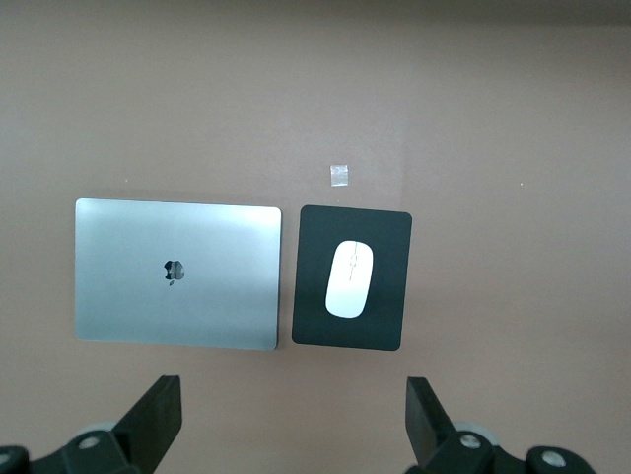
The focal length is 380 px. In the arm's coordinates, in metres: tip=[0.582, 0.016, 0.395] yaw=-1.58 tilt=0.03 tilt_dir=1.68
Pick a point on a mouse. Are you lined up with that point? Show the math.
Mouse: pixel (351, 267)
Where the gripper would land: (320, 258)
Offset right in the picture ~ 0.045 m
Offset up in the picture ~ -0.013 m
Picture right, in the arm's axes = (cos(yaw), sin(yaw)) = (cos(-1.58), sin(-1.58)) = (-0.009, -1.000)
Picture up, in the arm's axes = (-sin(yaw), cos(yaw)) = (1.000, -0.009)
Move = offset right * picture right + offset up * picture up = 0.045 * (-0.009, -1.000) + (-0.013) * (1.000, -0.009) = (-0.013, -0.045) m
Target = tip + move = (0.582, 0.016) + (-0.013, -0.045) = (0.569, -0.029) m
Distance to move = sqrt((-0.013)**2 + (-0.045)**2) = 0.047 m
Lined up (within 0.02 m)? 0.047 >= 0.02, so no
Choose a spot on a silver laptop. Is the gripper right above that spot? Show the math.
Silver laptop: pixel (170, 272)
Where the gripper would land: (320, 258)
Offset right in the picture ~ -0.222 m
Offset up in the picture ~ -0.015 m
Picture right, in the arm's axes = (cos(yaw), sin(yaw)) = (cos(-1.58), sin(-1.58)) = (-0.009, -1.000)
Picture up, in the arm's axes = (-sin(yaw), cos(yaw)) = (1.000, -0.009)
Move = offset right * picture right + offset up * picture up = -0.222 * (-0.009, -1.000) + (-0.015) * (1.000, -0.009) = (-0.013, 0.222) m
Target = tip + move = (0.582, 0.016) + (-0.013, 0.222) = (0.569, 0.238) m
Distance to move = sqrt((-0.013)**2 + 0.222**2) = 0.222 m
Lined up (within 0.02 m)? 0.222 >= 0.02, so no
